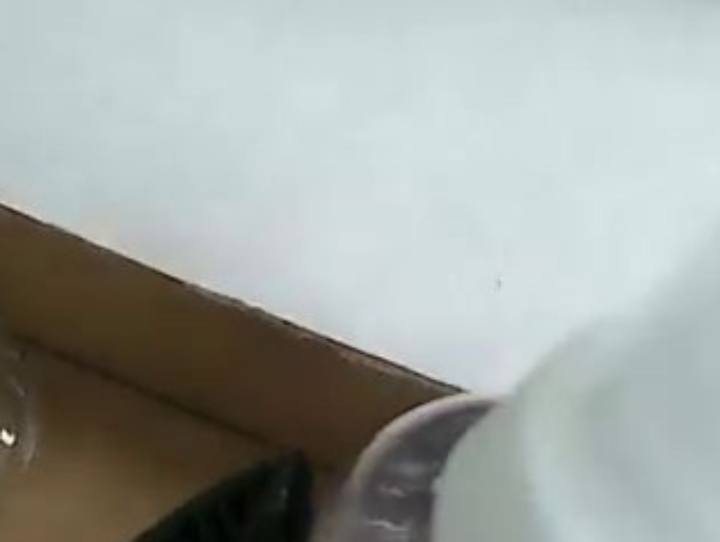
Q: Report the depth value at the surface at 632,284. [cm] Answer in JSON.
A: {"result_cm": 23.2}
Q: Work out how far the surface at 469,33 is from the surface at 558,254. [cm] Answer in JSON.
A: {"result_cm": 6.7}
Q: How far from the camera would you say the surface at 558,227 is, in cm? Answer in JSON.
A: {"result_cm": 23.9}
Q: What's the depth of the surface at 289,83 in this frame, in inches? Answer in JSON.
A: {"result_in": 10.1}
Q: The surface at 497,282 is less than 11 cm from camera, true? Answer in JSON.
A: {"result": false}
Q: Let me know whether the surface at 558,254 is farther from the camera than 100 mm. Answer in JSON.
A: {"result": true}
